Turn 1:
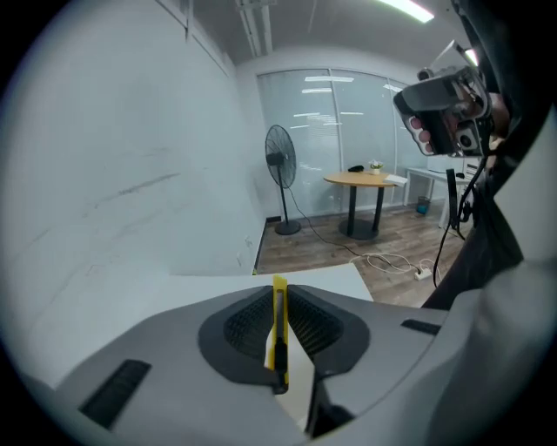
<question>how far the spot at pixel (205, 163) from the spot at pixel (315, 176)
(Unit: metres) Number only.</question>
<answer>1.703</answer>
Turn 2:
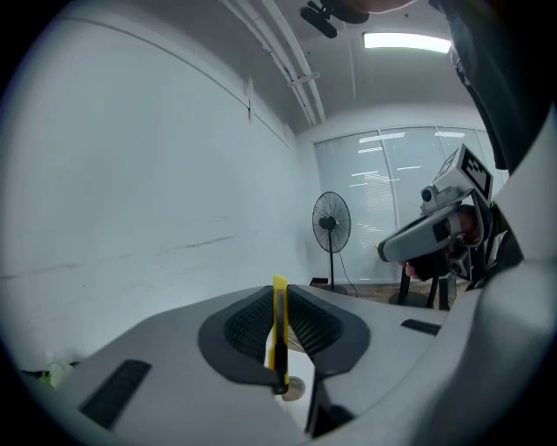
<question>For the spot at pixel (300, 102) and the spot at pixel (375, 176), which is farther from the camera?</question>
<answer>spot at pixel (375, 176)</answer>
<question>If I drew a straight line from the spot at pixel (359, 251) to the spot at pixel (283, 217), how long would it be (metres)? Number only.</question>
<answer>1.362</answer>
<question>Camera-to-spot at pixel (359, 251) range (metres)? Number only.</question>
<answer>1.793</answer>
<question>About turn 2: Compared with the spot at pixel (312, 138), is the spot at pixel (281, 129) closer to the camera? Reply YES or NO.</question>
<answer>YES</answer>
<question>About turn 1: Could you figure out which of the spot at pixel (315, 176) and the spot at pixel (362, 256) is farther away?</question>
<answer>spot at pixel (315, 176)</answer>
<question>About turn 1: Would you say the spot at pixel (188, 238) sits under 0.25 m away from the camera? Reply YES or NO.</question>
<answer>NO</answer>
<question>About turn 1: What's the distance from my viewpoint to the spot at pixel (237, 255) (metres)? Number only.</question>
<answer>0.982</answer>
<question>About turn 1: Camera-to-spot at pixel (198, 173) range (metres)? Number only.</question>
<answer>0.615</answer>
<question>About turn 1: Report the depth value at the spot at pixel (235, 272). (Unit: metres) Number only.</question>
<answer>0.906</answer>
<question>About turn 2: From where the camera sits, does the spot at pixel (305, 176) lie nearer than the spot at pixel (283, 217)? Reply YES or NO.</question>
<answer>NO</answer>
